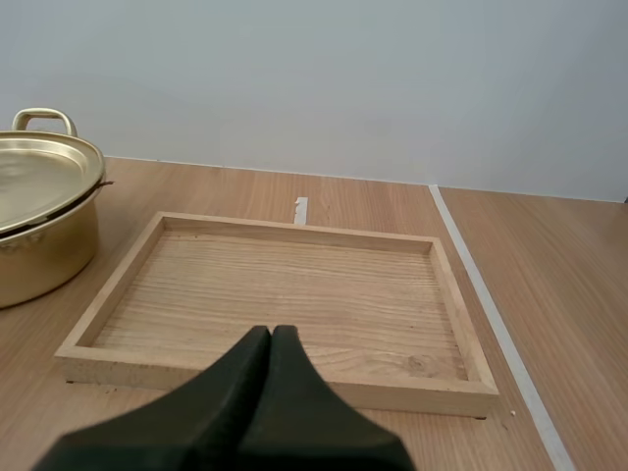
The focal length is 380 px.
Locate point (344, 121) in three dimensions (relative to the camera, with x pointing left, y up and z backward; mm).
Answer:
(-33, 139, -446)

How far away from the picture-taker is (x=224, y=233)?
1.144ft

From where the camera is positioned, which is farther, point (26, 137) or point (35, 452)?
point (26, 137)

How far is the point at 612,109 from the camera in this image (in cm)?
42.9

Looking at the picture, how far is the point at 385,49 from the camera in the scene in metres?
0.40

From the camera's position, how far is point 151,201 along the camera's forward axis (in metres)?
0.41

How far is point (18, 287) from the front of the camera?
263mm

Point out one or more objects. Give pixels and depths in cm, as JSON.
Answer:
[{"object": "pot", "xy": [44, 231], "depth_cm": 25.2}, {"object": "wooden tray", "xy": [295, 233], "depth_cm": 34.6}]

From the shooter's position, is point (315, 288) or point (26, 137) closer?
point (315, 288)

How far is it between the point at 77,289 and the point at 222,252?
11.4 cm

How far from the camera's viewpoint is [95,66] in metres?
0.42

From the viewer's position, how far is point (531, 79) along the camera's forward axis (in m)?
0.41

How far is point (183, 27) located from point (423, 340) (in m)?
0.38

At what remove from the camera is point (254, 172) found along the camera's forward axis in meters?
0.48

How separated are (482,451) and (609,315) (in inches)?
7.62

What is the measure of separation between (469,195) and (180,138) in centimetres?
36.6

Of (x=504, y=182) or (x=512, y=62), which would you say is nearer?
(x=512, y=62)

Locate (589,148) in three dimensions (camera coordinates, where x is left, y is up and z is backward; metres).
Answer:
(-0.330, 0.110, -0.456)
